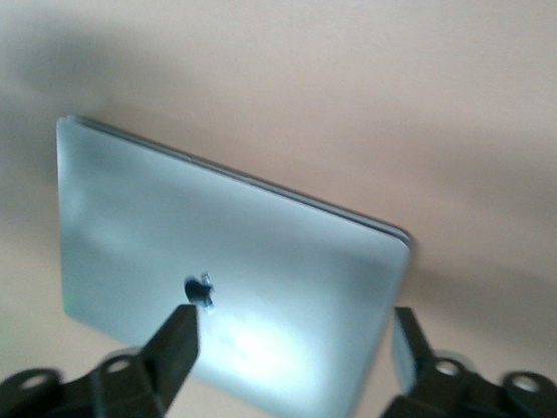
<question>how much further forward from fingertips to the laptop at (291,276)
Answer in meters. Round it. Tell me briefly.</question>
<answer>Approximately 0.14 metres.</answer>
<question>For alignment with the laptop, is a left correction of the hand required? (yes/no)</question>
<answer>Yes</answer>
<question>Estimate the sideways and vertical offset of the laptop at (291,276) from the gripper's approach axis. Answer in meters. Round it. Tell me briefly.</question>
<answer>It's 0.01 metres to the left and 0.03 metres down.</answer>
